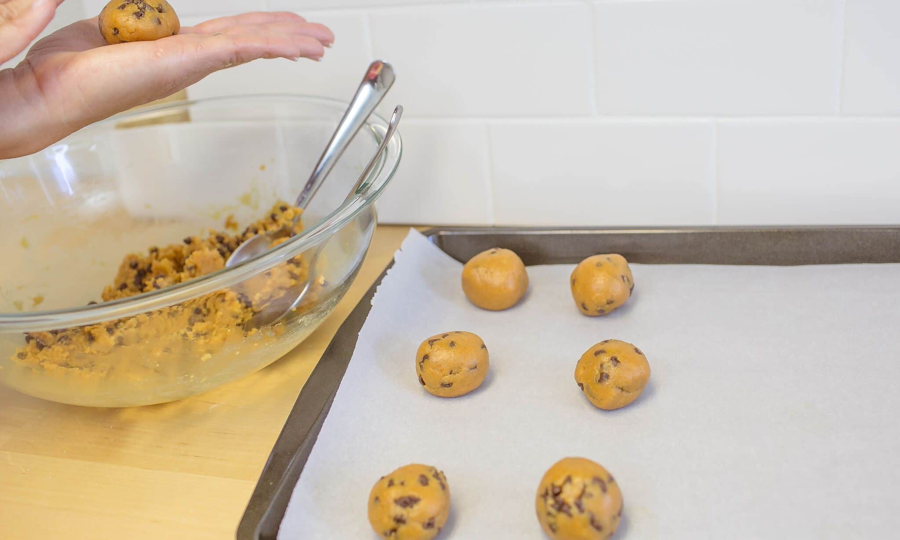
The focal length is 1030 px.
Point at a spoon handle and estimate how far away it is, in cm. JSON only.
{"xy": [350, 125], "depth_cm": 66.8}
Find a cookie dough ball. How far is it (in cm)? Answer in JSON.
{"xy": [612, 374], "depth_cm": 54.6}
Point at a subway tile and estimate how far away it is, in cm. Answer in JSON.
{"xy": [601, 172], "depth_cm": 73.6}
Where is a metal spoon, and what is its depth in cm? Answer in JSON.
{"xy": [303, 287], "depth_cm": 60.0}
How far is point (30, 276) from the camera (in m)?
0.678
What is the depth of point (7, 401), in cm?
62.8
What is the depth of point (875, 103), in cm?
66.0
